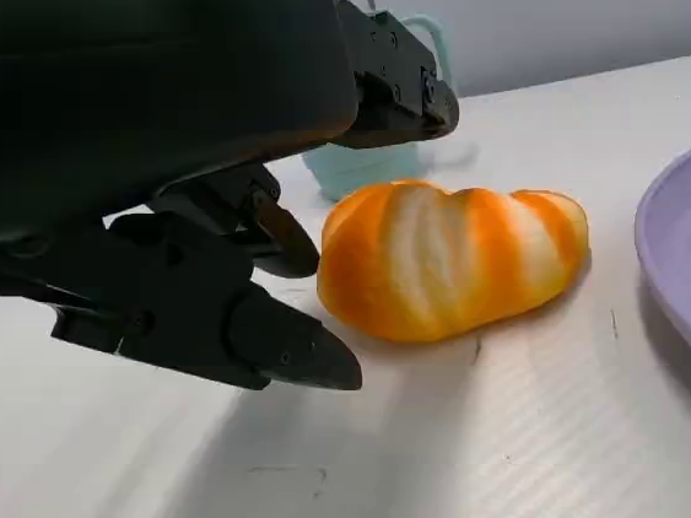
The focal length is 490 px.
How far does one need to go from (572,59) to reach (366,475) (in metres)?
0.414

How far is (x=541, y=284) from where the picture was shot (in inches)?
6.44

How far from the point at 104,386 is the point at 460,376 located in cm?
16.0

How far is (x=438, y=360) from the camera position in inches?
6.73

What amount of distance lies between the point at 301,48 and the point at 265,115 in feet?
0.045

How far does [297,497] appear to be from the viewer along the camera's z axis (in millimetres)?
142

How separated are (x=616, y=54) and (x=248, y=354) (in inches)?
17.34

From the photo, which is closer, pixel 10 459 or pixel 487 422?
pixel 487 422

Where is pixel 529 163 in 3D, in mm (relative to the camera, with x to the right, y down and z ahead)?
(110, -57, 283)

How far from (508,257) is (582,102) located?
0.812 ft

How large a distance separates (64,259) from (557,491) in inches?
4.76

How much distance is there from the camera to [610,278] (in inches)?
7.05

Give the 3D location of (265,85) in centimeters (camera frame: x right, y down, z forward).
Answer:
(-1.2, -2.6, 7.1)

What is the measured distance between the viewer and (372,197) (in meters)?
0.175

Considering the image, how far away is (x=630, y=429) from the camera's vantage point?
0.126 metres

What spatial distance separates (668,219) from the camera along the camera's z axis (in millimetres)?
168

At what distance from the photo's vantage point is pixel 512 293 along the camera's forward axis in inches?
6.39

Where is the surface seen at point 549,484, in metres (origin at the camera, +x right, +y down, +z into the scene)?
(0.052, 0.058, 0.121)

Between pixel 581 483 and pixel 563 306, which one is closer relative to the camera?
pixel 581 483

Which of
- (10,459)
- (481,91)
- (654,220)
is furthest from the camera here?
(481,91)

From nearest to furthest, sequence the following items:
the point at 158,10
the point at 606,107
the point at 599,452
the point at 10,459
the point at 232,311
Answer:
the point at 158,10, the point at 232,311, the point at 599,452, the point at 10,459, the point at 606,107

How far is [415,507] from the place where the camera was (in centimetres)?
12.8

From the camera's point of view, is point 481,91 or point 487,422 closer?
point 487,422
